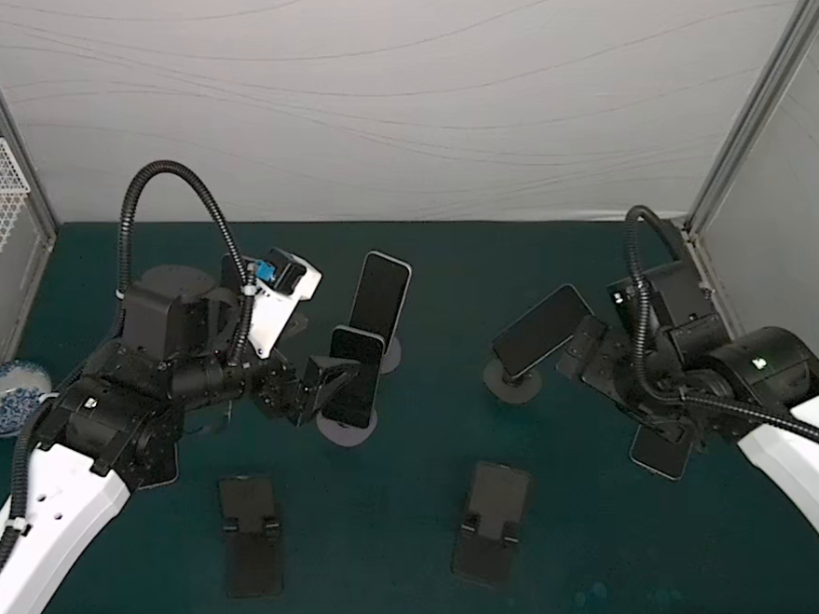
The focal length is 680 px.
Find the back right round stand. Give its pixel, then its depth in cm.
(520, 388), 103.1 cm
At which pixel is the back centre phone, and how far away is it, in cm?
(384, 283), 97.2 cm
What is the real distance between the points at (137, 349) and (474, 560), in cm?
54.8
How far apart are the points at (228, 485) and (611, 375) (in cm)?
44.7
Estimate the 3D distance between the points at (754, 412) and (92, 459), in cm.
45.6
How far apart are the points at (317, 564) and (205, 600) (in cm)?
14.2
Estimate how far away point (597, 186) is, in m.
1.21
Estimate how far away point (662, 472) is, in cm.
93.2
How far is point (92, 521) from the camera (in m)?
0.47
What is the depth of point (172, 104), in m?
1.06
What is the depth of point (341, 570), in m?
0.86
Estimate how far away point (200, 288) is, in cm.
53.5
